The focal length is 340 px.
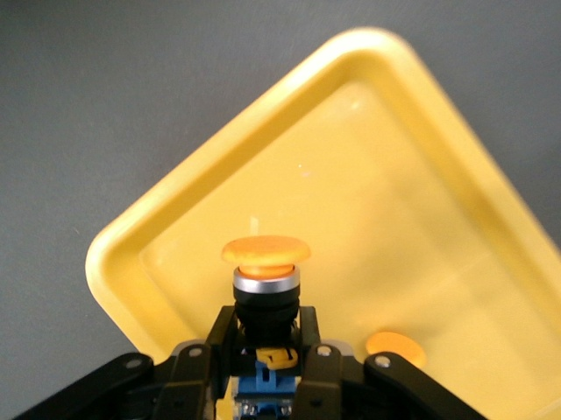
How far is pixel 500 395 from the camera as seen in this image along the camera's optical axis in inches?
10.07

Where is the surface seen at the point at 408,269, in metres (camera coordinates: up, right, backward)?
(-0.043, 0.092, -0.247)

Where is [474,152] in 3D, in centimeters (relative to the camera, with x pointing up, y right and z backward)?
(3.7, 12.0, -21.1)

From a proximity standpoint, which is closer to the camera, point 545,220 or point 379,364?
point 379,364

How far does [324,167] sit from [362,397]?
0.163 metres

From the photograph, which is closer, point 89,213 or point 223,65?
point 223,65

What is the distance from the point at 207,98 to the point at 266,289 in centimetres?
16.1

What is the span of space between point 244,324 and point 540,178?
0.744ft

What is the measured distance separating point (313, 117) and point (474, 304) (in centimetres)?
18.0

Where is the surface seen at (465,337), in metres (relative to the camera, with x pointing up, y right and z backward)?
(-0.094, 0.136, -0.251)

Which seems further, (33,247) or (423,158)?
(33,247)

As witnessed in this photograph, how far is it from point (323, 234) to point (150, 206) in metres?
0.121

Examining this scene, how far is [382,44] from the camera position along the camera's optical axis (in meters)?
0.202

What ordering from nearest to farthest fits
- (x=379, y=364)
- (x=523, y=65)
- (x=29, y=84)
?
(x=379, y=364) < (x=523, y=65) < (x=29, y=84)

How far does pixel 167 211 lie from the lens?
0.763ft

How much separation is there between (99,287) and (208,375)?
16.2 centimetres

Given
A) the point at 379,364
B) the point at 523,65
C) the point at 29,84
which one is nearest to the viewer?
the point at 379,364

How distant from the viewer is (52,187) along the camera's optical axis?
0.857 ft

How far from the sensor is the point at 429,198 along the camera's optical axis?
9.40 inches

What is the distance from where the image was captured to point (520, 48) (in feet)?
0.733

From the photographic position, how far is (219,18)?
0.235m

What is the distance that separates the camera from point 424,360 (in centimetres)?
24.6

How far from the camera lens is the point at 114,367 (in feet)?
0.356
